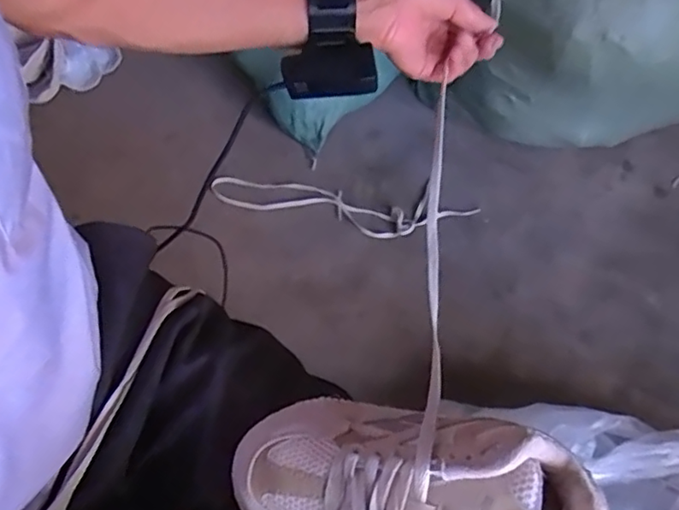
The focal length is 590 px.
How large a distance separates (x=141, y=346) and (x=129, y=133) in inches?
33.40

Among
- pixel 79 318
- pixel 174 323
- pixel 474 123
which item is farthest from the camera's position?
pixel 474 123

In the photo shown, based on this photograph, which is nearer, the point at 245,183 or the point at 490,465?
the point at 490,465

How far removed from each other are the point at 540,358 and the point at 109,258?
0.69 m

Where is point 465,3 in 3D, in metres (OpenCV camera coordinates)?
(0.103, -0.205, 0.485)

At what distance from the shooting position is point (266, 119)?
3.805ft

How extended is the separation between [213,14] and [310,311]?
60.3 centimetres

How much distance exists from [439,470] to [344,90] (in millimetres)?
273

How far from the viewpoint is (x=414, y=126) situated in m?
1.18

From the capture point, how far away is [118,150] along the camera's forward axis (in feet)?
3.83

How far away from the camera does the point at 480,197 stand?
1063 millimetres

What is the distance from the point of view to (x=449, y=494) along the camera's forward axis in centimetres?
31.3

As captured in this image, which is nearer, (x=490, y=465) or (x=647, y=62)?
(x=490, y=465)

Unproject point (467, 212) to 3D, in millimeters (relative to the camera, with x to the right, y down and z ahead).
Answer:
(226, -75, 1050)

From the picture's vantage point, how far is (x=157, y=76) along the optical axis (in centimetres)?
119.4

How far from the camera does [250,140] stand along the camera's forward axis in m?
1.15

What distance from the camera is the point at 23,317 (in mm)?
289

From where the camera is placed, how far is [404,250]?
3.278 ft

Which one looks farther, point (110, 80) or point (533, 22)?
point (110, 80)

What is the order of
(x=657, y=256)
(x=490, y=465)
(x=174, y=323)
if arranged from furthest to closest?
(x=657, y=256)
(x=174, y=323)
(x=490, y=465)

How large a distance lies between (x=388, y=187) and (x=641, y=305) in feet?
1.56

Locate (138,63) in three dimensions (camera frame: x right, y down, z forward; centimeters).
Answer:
(-40.6, -38.7, 120.4)

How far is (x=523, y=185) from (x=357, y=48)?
0.72 meters
